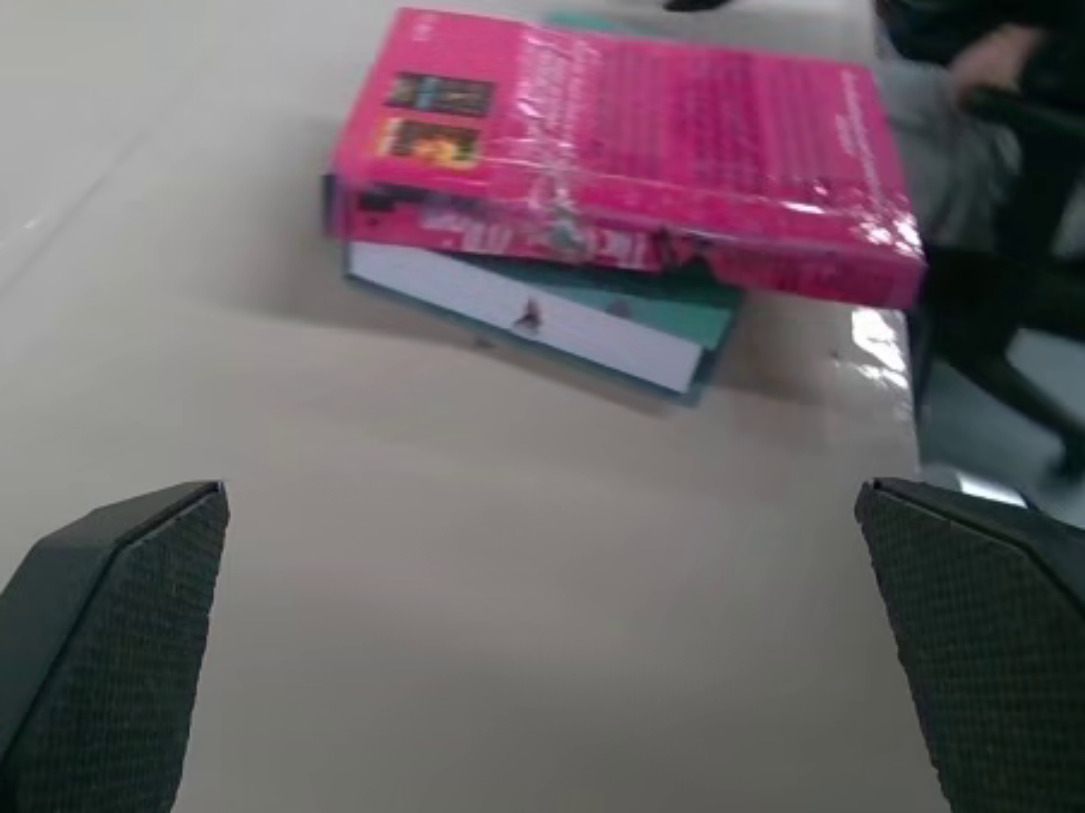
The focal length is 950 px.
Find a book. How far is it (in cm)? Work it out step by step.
Location: (502, 137)
Endpoints: (349, 120), (904, 189)
Span in the image = √((904 − 349)² + (189 − 120)²) = 559 px
True span ≈ 21.8 cm
Depth = focal length × true span / span in the image = 950 × 21.8 / 559 = 37.0 cm
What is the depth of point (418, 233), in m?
0.358
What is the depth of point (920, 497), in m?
0.088
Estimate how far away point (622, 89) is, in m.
0.403
